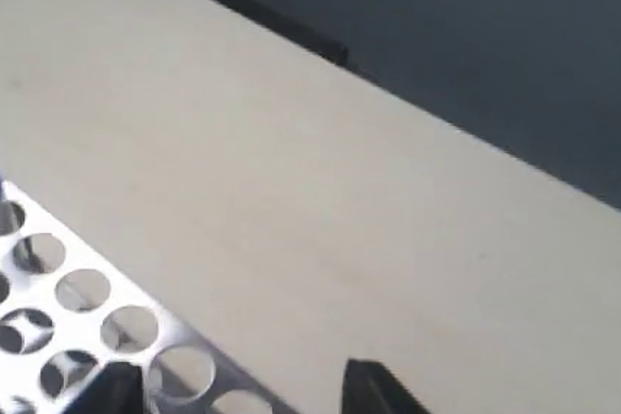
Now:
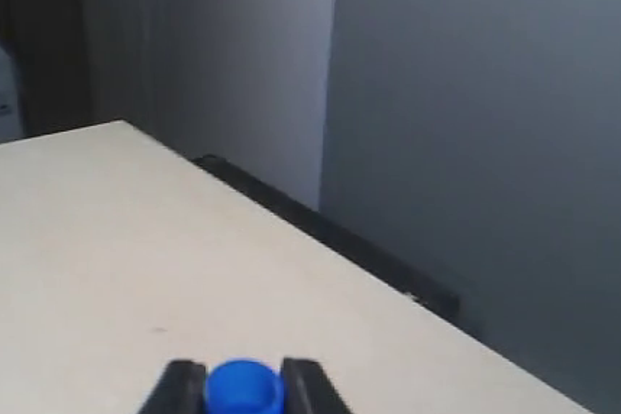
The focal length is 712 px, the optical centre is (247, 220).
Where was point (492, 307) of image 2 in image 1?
[380, 56]
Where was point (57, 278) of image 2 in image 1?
out of view
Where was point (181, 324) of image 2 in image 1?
[43, 73]
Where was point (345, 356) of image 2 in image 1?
[219, 92]
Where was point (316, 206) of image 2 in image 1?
out of view
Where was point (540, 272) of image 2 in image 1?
[425, 13]
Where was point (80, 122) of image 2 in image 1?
out of view
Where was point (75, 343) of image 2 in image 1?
out of view
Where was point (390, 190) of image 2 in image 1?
out of view
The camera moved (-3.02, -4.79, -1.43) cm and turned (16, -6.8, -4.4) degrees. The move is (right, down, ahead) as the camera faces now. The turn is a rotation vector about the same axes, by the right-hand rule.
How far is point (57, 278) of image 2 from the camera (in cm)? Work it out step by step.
In image 1: out of view, so can't triangulate
Estimated depth ≈ 60.8 cm
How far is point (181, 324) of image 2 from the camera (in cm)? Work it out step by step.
In image 1: (43, 73)
Lens distortion: small
Corrected for the turn = (43, 73) rotated by (-16, 6.8, 4.4) degrees = (139, 264)
Disparity in y = 264 - 324 = -60 px
Pixels from centre = 264 - 220 = 44 px
Depth = (focal length × move down - pixels from centre × move ahead) / disparity = (712 × (-4.79) - 44 × (-1.43)) / (-60) = (-3410.48 - (-62.92)) / (-60) = -3347.56 / (-60) = 55.8 cm
